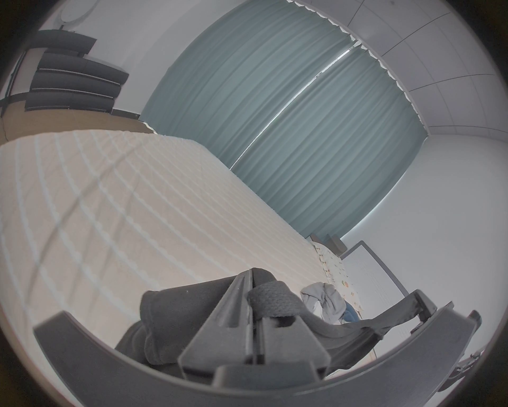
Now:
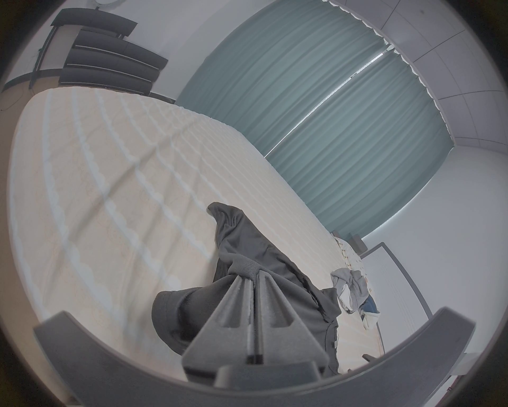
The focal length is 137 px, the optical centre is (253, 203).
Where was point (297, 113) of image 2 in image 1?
[261, 119]
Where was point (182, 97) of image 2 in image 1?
[147, 111]
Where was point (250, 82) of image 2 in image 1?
[213, 91]
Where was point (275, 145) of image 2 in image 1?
[240, 155]
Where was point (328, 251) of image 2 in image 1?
[300, 264]
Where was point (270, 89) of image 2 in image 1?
[233, 96]
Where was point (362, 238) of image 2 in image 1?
[341, 238]
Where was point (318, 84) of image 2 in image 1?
[282, 87]
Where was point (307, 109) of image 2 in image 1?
[272, 114]
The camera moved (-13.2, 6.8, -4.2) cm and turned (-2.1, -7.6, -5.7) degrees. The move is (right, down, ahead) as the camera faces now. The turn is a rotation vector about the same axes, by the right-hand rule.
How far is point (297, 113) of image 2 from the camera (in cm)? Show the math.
In image 1: (261, 119)
Lens distortion: too large to triangulate
Estimated depth ~ 132.6 cm
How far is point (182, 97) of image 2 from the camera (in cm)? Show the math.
In image 1: (147, 111)
Lens distortion: too large to triangulate
Estimated depth ~ 159.3 cm
